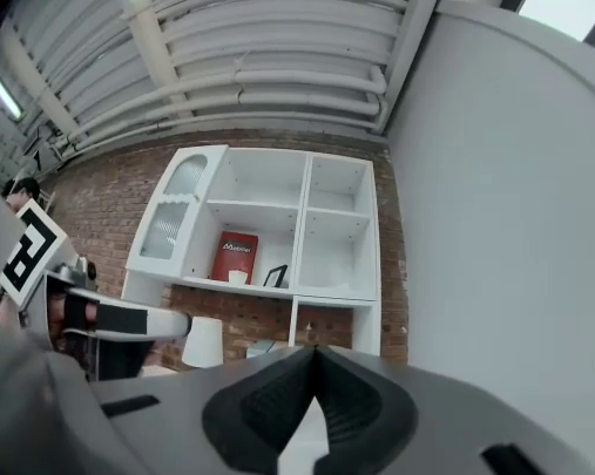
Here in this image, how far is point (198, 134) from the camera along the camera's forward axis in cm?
143.8

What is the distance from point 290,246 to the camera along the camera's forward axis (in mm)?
879

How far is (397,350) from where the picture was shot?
0.717m

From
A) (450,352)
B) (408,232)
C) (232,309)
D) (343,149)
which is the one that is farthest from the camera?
(343,149)

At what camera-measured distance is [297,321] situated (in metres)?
0.799

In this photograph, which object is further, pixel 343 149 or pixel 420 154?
pixel 343 149

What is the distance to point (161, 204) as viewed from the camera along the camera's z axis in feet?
2.315

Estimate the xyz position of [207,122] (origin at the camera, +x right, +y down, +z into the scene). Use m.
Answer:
(-0.820, -1.038, 1.411)

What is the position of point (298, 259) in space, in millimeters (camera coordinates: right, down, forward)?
(3, 76, 608)

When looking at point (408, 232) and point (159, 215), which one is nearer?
point (159, 215)

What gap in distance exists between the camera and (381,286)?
861 mm

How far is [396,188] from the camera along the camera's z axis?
1145 mm

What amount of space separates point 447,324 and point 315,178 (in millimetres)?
924

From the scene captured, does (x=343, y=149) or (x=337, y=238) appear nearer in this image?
(x=337, y=238)

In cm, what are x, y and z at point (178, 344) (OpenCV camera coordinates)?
(-63.4, 53.3, 74.9)

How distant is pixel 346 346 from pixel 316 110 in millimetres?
1588

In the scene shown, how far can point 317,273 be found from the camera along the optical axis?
82.2cm

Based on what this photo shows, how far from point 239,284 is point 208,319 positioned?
20.6 centimetres

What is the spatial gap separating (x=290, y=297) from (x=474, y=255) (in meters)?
0.683

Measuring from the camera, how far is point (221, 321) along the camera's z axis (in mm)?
631

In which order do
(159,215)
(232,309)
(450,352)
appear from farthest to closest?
1. (232,309)
2. (159,215)
3. (450,352)

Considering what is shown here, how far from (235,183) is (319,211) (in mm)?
556

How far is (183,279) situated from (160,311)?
0.569 meters
